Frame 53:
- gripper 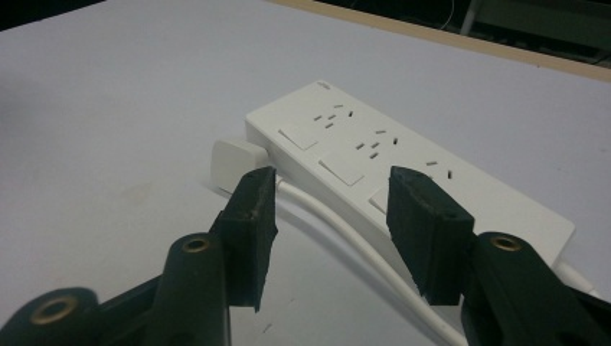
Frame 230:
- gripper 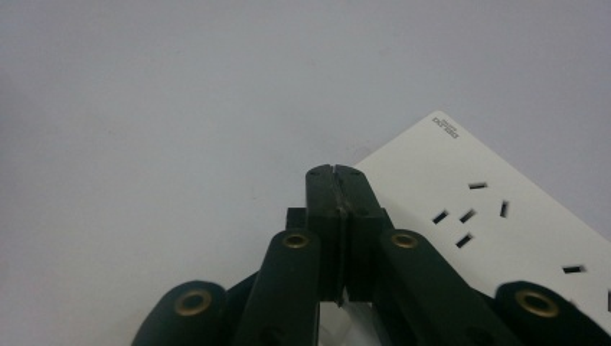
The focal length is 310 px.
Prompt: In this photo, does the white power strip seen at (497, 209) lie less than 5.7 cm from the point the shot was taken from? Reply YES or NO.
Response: NO.

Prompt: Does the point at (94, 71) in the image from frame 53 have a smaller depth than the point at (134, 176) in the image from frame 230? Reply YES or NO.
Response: NO.

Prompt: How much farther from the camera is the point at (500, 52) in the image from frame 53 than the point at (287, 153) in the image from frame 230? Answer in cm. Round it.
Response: 20 cm.

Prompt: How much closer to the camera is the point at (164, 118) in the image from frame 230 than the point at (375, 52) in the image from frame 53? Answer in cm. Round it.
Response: 17 cm.

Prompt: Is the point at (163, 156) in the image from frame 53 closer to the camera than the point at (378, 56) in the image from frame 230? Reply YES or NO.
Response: NO.

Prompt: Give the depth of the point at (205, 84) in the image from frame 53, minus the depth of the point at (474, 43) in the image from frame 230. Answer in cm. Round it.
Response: 11 cm.

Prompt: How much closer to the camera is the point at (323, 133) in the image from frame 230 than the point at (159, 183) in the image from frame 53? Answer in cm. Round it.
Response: 4 cm.

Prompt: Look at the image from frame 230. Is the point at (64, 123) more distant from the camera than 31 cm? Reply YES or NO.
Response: NO.

